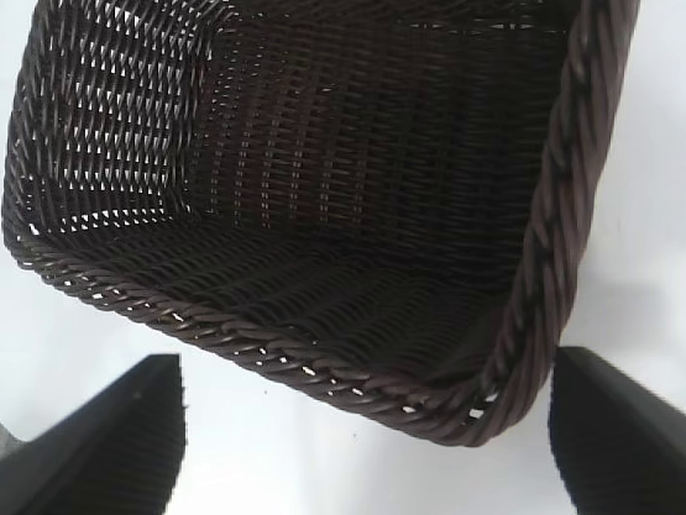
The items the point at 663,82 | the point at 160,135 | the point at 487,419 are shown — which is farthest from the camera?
the point at 160,135

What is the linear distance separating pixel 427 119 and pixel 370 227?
0.06 meters

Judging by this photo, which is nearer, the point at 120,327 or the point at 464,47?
the point at 464,47

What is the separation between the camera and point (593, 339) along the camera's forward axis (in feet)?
0.83

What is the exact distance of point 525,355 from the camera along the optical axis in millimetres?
172

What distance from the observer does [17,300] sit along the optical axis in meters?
0.49

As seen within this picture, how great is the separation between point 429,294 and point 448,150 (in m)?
0.07

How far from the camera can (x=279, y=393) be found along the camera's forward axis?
351 millimetres

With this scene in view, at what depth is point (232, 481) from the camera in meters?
0.37

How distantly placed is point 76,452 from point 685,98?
24.6 centimetres

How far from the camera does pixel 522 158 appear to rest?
27.4 centimetres

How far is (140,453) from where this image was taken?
102mm

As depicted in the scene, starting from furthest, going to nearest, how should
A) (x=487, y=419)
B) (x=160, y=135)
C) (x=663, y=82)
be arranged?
1. (x=160, y=135)
2. (x=663, y=82)
3. (x=487, y=419)

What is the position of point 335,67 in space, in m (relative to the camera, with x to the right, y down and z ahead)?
(-0.004, -0.100, 0.328)

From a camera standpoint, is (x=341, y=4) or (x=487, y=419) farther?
(x=341, y=4)

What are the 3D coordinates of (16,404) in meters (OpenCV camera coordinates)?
(-0.241, 0.109, 0.482)

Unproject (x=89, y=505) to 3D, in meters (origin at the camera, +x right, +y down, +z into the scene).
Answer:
(-0.033, 0.033, 0.086)

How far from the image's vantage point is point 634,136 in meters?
0.25

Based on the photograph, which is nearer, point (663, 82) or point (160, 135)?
point (663, 82)

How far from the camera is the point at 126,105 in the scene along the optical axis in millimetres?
353

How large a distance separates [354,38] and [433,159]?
0.266 feet

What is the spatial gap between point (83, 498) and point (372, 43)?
275 millimetres

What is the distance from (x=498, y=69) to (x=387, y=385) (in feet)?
0.54
